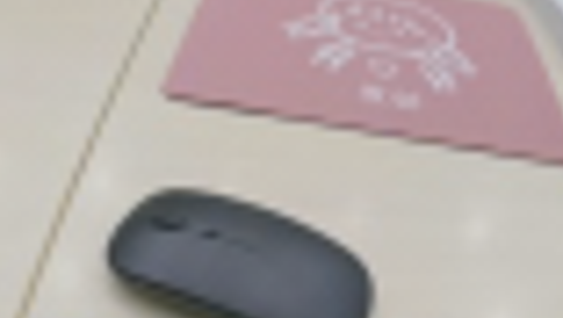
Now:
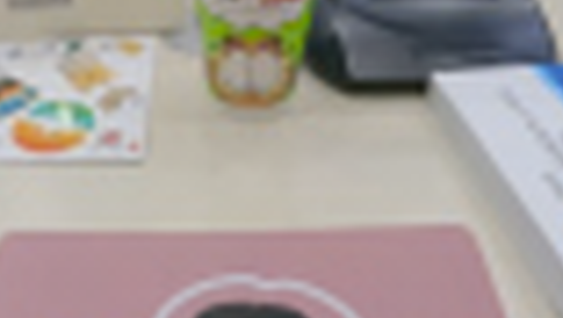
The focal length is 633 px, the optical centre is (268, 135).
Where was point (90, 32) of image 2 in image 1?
out of view
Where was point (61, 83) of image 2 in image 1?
out of view
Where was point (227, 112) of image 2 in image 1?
out of view
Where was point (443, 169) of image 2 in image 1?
out of view
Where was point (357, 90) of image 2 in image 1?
out of view
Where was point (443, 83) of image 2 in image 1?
out of view
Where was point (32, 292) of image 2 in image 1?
out of view
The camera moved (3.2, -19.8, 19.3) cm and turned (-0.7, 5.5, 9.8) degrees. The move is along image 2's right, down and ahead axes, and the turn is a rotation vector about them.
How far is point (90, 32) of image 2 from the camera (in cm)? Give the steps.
Match in image 1: out of view, so can't triangulate
Depth: about 47.7 cm
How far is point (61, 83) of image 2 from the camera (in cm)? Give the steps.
Match in image 1: out of view, so can't triangulate
Depth: about 43.0 cm
